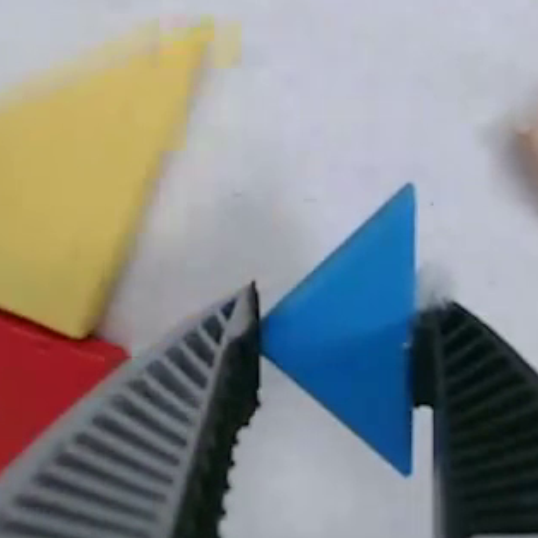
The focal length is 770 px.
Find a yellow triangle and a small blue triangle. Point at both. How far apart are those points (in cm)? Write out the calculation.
Yellow triangle: at (12, 204), depth ≈ 14.9 cm
Small blue triangle: at (336, 333), depth ≈ 11.5 cm
Difference across the image ≈ 6.4 cm
Depth difference = 14.9 - 11.5 = 3.4 cm
Total distance = sqrt(difference across the image^2 + depth difference^2) = sqrt(6.4^2 + 3.4^2) = 7.2 cm
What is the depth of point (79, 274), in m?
0.151
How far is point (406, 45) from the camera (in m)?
0.147
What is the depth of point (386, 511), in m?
0.165
